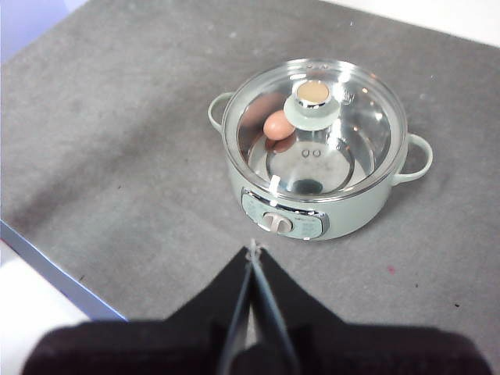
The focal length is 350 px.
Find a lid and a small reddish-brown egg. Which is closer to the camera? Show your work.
Lid: pixel (315, 128), depth ≈ 42.3 cm
Small reddish-brown egg: pixel (278, 128), depth ≈ 53.8 cm
Depths: 42.3 < 53.8
Closer: lid
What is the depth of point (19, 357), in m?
0.479
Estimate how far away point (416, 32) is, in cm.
72.5
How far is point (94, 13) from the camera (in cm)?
87.2
